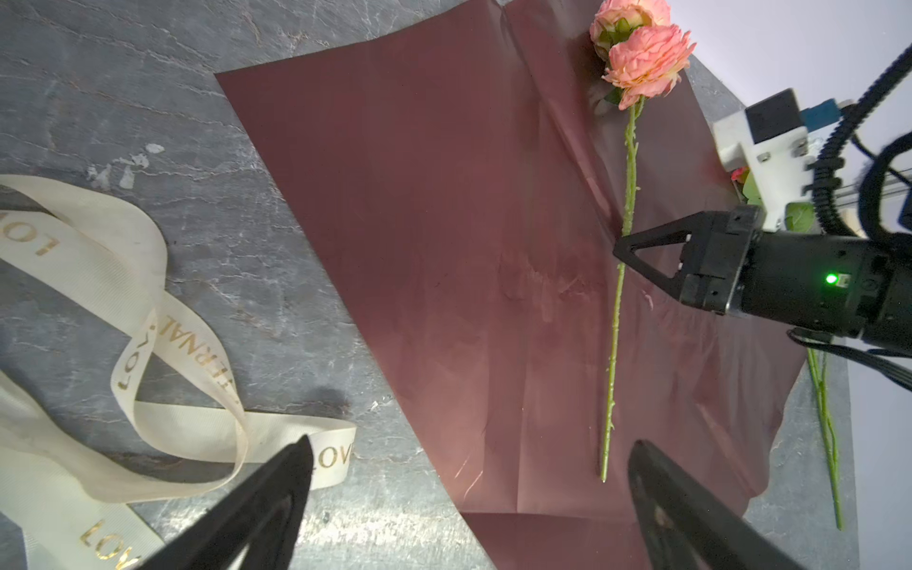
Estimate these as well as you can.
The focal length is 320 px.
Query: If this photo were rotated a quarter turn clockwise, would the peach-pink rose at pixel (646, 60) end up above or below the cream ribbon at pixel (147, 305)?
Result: below
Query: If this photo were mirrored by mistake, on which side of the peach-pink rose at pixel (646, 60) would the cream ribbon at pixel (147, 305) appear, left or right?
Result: right
